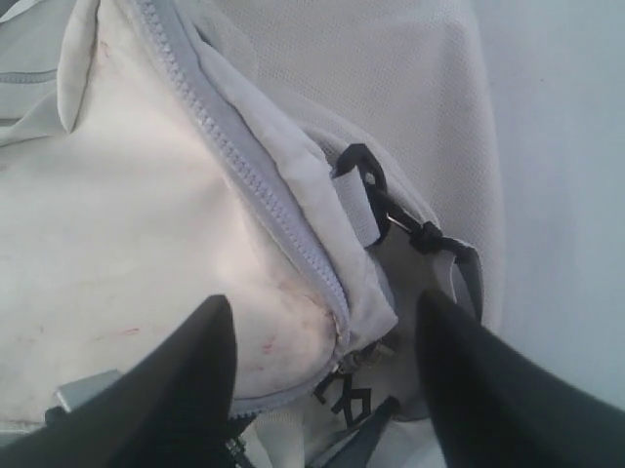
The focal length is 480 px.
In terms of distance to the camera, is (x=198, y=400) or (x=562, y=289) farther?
(x=562, y=289)

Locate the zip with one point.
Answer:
(244, 166)

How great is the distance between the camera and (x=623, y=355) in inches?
10.13

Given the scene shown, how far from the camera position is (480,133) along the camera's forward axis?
0.268 m

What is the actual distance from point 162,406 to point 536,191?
9.82 inches

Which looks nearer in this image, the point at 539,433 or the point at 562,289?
the point at 539,433

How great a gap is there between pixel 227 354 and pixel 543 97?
0.767ft

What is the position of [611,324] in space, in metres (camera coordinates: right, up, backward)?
(0.160, -0.060, -0.259)

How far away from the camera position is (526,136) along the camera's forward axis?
270 mm

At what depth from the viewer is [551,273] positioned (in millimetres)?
270

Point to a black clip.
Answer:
[361,170]

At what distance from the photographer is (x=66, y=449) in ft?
0.204

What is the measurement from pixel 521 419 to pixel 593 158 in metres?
0.235

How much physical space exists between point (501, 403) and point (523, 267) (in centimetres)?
22.5

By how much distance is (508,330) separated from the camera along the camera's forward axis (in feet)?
0.922

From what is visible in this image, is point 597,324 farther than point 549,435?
Yes

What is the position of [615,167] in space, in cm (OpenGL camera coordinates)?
(15.9, 2.4, -25.5)

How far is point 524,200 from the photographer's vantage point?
0.894 feet

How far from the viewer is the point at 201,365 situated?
0.307 ft
